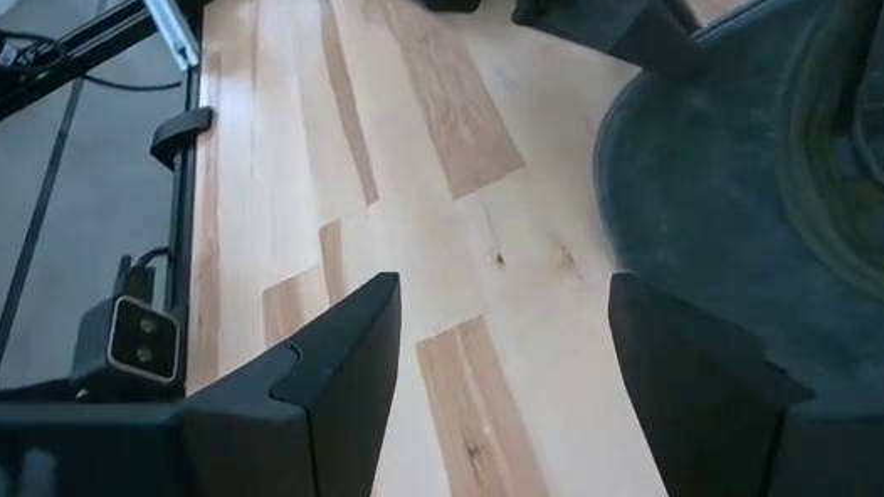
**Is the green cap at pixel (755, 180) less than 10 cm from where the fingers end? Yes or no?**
no

